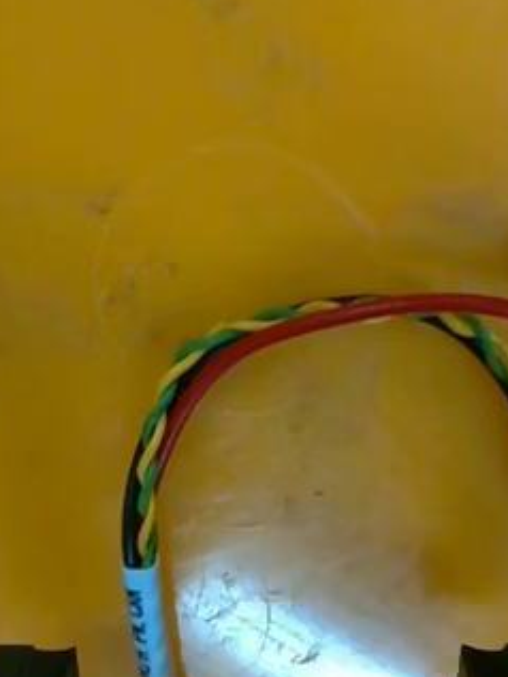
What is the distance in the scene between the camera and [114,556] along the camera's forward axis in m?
0.111

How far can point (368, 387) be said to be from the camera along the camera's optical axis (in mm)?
99

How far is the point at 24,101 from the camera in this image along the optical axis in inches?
3.35

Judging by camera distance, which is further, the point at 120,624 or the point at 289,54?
the point at 120,624

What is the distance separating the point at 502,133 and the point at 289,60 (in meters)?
0.024

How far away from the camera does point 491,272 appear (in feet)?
0.304

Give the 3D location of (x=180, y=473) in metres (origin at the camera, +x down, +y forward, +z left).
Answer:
(0.016, 0.105, 0.009)

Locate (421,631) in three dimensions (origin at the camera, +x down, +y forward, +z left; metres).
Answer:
(0.039, 0.116, -0.022)

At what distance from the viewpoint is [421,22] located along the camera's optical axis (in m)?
0.081

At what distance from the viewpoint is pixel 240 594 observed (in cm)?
11.4

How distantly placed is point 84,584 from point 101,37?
0.069 meters

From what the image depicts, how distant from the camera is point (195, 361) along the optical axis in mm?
95

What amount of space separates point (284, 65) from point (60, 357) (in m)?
0.042

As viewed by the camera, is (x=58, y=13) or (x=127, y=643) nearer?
(x=58, y=13)

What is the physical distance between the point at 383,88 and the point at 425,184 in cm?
1.1

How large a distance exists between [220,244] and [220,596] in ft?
0.161

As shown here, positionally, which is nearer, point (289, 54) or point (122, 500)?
point (289, 54)

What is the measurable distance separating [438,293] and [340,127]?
21 mm

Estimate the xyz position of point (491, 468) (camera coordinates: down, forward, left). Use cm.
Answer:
(1.6, 10.4, -2.9)

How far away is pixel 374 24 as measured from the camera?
0.266 feet

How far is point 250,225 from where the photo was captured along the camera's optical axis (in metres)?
0.091
